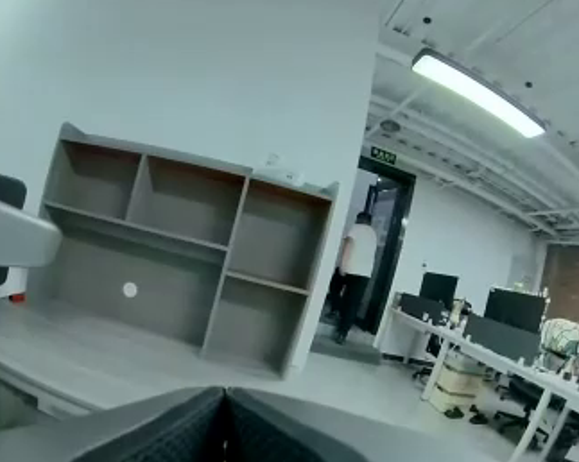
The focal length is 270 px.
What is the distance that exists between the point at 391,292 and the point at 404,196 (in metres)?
1.381

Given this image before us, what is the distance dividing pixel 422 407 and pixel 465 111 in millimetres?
2906

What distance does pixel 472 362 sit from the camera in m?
2.361

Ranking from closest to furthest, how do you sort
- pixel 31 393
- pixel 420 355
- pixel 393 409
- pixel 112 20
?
pixel 31 393
pixel 112 20
pixel 393 409
pixel 420 355

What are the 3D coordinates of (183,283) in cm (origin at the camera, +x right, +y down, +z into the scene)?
(-34.5, 17.3, 82.4)

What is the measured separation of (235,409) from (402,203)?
4.170 m

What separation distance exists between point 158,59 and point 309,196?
73.3cm

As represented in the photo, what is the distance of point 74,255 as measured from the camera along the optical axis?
0.749m

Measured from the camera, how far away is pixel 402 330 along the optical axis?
367.7cm

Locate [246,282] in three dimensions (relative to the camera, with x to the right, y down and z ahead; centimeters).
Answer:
(-13.9, 16.8, 86.6)

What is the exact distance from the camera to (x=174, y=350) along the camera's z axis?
70.8 centimetres

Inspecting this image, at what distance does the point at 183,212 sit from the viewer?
83.5 centimetres

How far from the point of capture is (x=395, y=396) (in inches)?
95.75

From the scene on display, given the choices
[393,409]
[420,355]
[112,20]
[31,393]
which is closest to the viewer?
[31,393]

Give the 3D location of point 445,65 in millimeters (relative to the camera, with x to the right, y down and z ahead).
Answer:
(1007, -1038, 1524)

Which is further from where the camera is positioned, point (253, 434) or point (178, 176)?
point (178, 176)

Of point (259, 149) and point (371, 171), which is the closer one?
point (259, 149)

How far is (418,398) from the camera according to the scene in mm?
2510

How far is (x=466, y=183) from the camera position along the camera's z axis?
145.37 inches

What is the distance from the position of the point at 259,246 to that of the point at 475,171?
12.818 feet

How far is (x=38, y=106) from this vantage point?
0.729 metres

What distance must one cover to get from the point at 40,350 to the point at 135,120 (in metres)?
0.772

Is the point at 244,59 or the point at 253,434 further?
the point at 244,59
